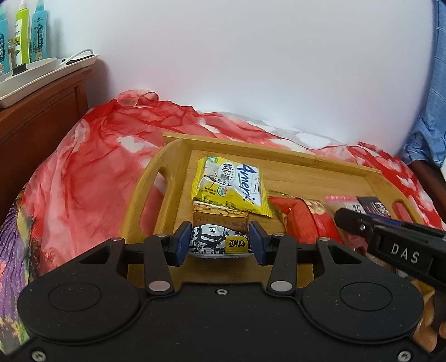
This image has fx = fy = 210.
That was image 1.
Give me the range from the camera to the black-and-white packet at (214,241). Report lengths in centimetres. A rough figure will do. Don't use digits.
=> Fourteen centimetres.
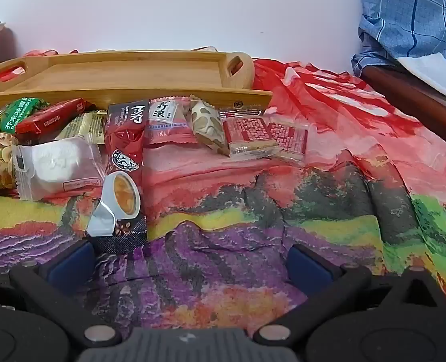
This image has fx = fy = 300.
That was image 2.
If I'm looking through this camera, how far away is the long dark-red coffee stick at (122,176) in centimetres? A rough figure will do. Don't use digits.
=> Seventeen centimetres.
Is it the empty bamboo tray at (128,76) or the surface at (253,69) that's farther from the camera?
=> The empty bamboo tray at (128,76).
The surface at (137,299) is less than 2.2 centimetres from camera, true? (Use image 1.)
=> No.
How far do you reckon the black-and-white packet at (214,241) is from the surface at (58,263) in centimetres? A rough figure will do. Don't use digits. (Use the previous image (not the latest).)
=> Fourteen centimetres.
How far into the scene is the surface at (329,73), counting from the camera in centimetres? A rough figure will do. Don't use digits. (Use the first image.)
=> Forty-two centimetres.
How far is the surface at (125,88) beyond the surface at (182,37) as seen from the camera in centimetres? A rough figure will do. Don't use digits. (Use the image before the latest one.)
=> Seven centimetres.
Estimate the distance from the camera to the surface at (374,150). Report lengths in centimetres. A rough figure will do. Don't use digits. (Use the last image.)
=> Twenty-four centimetres.
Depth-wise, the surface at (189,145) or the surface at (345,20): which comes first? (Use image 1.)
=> The surface at (189,145).
